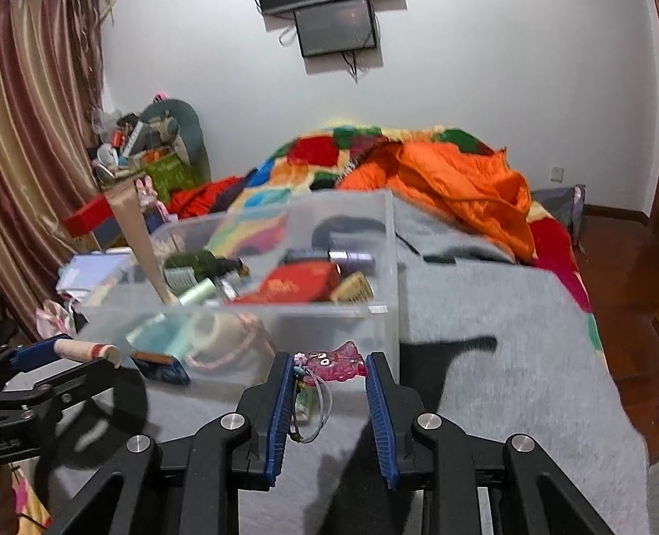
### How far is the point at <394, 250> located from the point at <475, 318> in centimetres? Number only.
9.1

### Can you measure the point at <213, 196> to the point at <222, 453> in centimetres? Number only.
129.9

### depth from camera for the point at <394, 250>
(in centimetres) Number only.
18.3

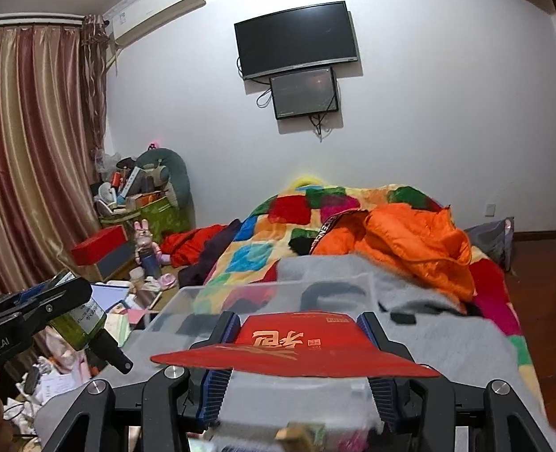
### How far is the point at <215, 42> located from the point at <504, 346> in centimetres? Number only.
211.4

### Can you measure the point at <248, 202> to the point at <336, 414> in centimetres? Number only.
184.6

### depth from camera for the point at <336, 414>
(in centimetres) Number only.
19.6

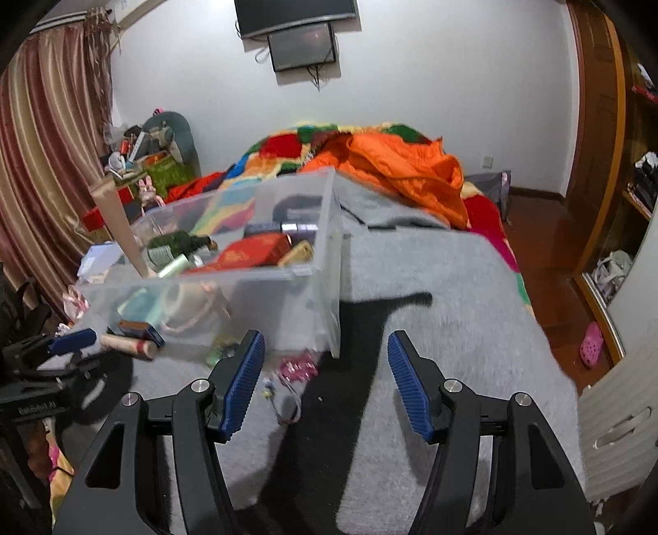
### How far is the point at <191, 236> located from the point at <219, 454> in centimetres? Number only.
24.7

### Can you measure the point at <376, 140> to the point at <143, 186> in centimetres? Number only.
115.5

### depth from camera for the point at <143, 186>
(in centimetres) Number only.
99.0

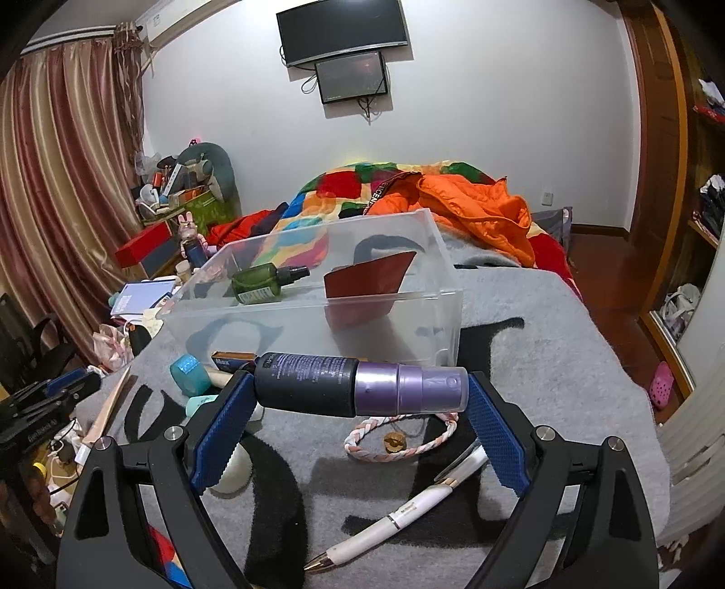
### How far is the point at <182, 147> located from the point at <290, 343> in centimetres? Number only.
227.1

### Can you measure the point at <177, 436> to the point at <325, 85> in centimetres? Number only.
178.4

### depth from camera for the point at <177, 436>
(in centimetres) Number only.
6.2

